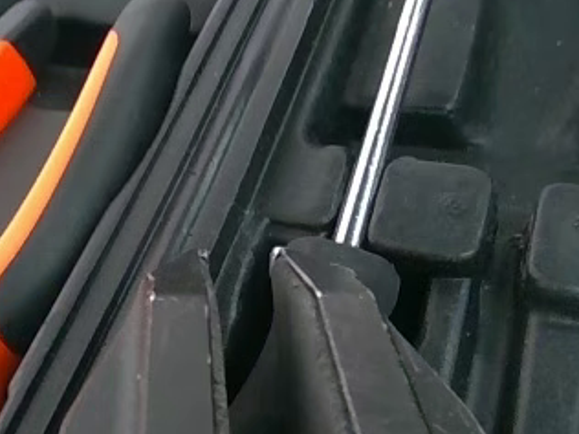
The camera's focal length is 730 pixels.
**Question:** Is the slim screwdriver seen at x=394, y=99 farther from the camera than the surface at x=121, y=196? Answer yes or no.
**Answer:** yes

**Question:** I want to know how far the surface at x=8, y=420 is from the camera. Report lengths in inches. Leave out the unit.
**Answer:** 3.5

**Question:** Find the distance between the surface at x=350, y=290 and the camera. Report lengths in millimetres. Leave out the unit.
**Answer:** 90

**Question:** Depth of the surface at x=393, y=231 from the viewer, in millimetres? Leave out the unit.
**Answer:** 110

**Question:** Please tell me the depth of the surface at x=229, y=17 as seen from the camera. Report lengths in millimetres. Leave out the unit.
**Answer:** 141

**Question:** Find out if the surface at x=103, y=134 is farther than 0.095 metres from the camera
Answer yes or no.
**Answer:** yes

